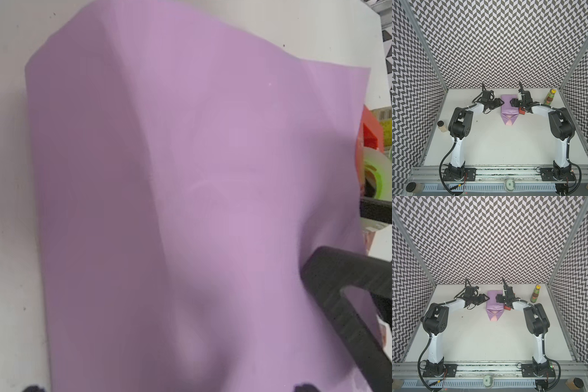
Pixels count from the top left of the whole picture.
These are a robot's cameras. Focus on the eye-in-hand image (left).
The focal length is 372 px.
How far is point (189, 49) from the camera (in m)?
0.114
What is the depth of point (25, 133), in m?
0.160
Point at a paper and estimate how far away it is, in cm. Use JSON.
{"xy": [166, 172], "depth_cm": 10.6}
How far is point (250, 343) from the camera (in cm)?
12.0
